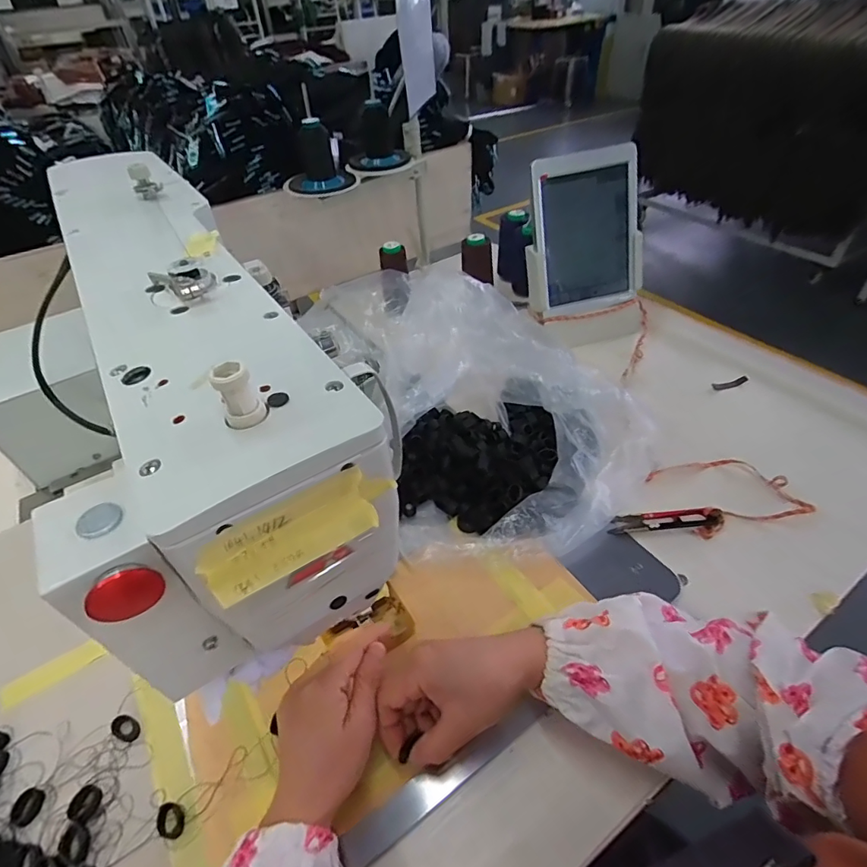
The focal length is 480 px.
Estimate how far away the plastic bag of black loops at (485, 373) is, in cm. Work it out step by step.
Opposite edges: (429, 266), (554, 555)
Real size ~ 33.6 cm
Size in the image = sqrt((554 - 429)**2 + (555 - 266)**2) = 315 px
Distance from the camera = focal length * real size / size in the image = 480 * 33.6 / 315 = 51.2 cm
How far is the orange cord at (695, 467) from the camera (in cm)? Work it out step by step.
Opposite edges: (648, 477), (815, 511)
Real size ~ 17.6 cm
Size in the image = sqrt((815 - 648)**2 + (511 - 477)**2) = 170 px
Distance from the camera = focal length * real size / size in the image = 480 * 17.6 / 170 = 49.7 cm
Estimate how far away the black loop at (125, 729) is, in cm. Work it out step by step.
Opposite edges: (110, 729), (140, 729)
Real size ~ 2.3 cm
Size in the image = 140 - 110 = 30 px
Distance from the camera = focal length * real size / size in the image = 480 * 2.3 / 30 = 36.8 cm
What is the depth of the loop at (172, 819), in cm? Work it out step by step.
Opposite edges: (170, 801), (170, 840)
Real size ~ 2.6 cm
Size in the image = 840 - 801 = 39 px
Distance from the camera = focal length * real size / size in the image = 480 * 2.6 / 39 = 32.0 cm
